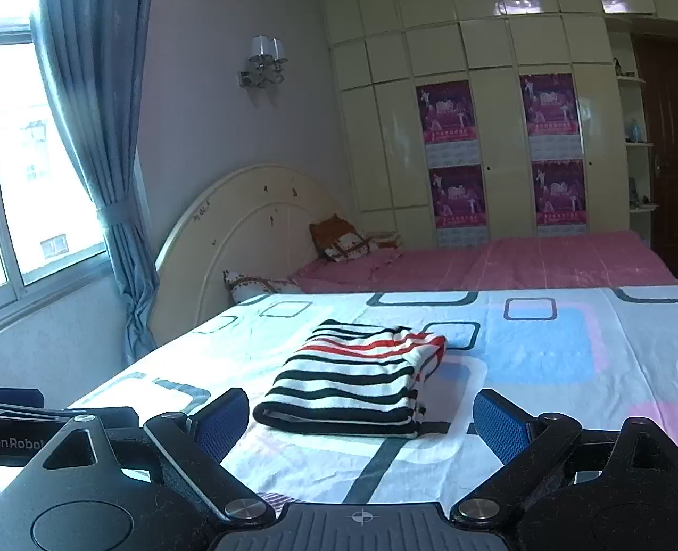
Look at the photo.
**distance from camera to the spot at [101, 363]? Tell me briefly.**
It's 1.17 m away.

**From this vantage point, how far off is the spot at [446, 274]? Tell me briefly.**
About 1.87 m from the camera.

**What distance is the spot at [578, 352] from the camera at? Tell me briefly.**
Approximately 0.54 m.

